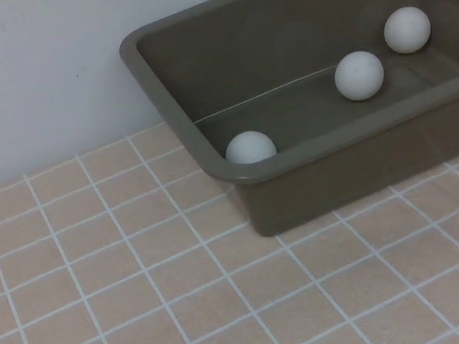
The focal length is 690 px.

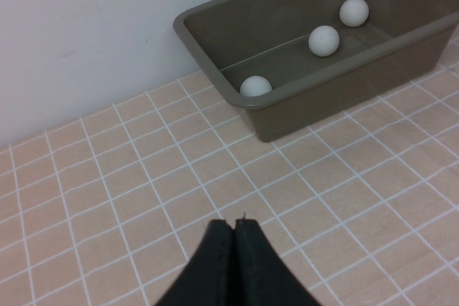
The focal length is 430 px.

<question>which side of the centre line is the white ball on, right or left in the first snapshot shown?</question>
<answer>right</answer>
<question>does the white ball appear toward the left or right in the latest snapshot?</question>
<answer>right</answer>
